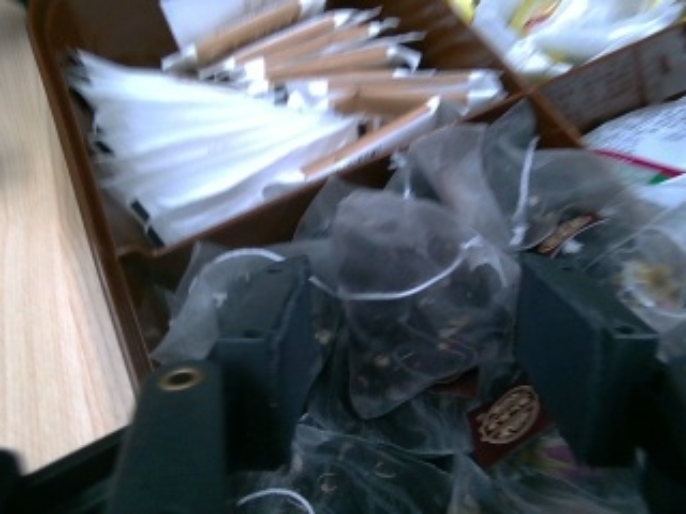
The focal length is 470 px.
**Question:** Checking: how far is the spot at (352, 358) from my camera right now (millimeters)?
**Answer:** 107 mm.

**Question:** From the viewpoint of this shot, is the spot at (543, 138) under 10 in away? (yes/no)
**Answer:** Yes.

